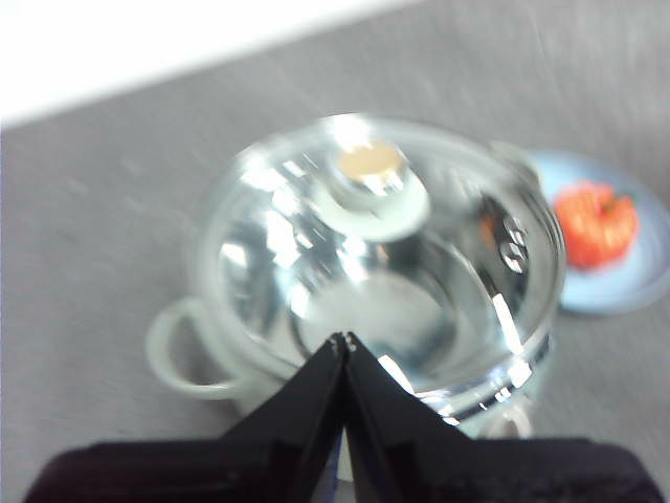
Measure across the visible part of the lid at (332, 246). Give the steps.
Actual size ~ 23.7 cm
Opposite edges: (199, 220), (558, 291)
Apparent size = sqrt((558 - 199)**2 + (291 - 220)**2) = 366 px
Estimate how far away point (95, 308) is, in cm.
45.9
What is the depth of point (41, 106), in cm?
67.6
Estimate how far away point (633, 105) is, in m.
0.64
